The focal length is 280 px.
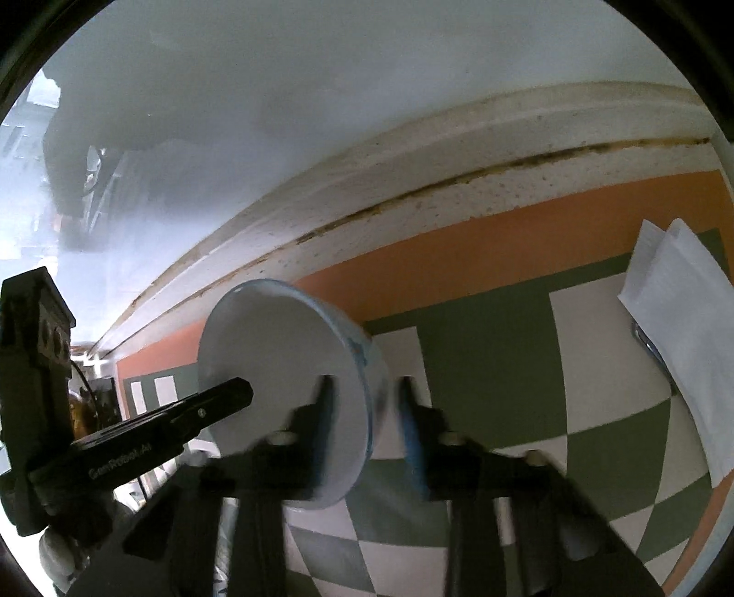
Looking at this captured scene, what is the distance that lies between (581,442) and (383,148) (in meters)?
0.192

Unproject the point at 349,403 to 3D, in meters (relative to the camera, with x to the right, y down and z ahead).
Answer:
(-0.009, 0.051, 0.153)

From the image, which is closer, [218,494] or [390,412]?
[218,494]

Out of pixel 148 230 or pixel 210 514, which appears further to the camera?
pixel 148 230

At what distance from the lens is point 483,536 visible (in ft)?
0.158

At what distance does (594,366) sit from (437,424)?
10.0cm

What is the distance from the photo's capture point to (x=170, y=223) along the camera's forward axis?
14.2cm

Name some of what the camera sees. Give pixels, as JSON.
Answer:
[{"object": "folded white paper", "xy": [684, 368]}]

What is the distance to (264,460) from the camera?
2.91 inches

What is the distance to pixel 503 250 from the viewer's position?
5.34 inches

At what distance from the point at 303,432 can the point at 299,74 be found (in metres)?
0.126

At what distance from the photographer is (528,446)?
0.415 ft

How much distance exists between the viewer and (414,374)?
0.515ft

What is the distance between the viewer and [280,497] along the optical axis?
0.064 meters

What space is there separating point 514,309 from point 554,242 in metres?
0.043

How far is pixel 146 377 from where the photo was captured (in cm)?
33.5

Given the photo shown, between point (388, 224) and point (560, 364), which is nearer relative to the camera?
point (560, 364)

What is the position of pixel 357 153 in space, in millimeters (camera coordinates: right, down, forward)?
(-4, -80, 127)
